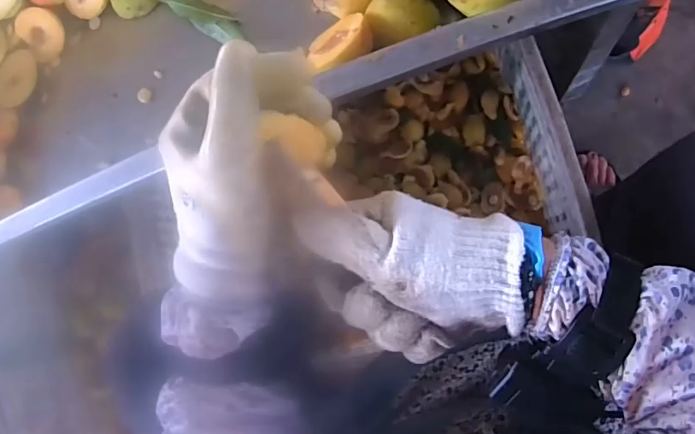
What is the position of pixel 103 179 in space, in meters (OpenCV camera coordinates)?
(-0.187, -0.028, 0.372)

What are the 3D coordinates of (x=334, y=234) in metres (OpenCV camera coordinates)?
(-0.007, 0.009, 0.261)

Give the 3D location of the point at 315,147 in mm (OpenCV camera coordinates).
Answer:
(-18, -38, 288)

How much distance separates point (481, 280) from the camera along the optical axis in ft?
0.811

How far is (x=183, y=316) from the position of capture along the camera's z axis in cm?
27.9

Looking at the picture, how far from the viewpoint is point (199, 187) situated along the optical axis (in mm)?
254

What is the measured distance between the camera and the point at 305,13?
409 mm

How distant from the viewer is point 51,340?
0.658 meters

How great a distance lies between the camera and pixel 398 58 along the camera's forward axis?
313mm

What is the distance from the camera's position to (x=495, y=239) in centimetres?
25.3

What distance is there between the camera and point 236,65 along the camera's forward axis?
0.801ft

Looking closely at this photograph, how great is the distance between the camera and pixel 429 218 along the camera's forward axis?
0.265m
